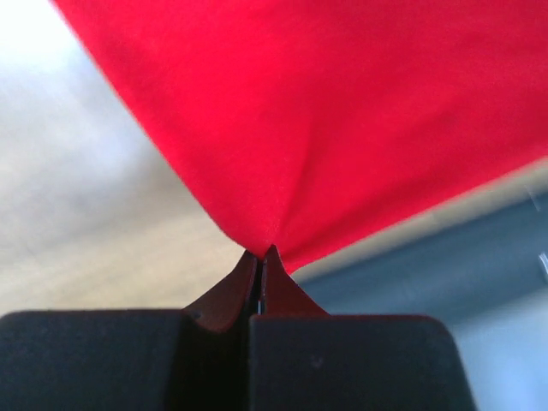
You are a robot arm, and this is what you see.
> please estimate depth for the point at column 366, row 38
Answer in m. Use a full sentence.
Relative to the camera, the point at column 366, row 38 sits at a depth of 0.154 m.
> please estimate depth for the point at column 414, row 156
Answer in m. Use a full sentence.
Relative to the camera, the point at column 414, row 156 sits at a depth of 0.187 m.
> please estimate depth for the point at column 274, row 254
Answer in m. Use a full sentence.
Relative to the camera, the point at column 274, row 254 sits at a depth of 0.129 m.
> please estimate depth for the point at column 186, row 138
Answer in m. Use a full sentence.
Relative to the camera, the point at column 186, row 138 sits at a depth of 0.166 m.
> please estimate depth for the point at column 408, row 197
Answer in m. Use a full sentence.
Relative to the camera, the point at column 408, row 197 sits at a depth of 0.199 m.
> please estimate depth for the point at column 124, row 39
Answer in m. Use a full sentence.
Relative to the camera, the point at column 124, row 39 sits at a depth of 0.143 m.
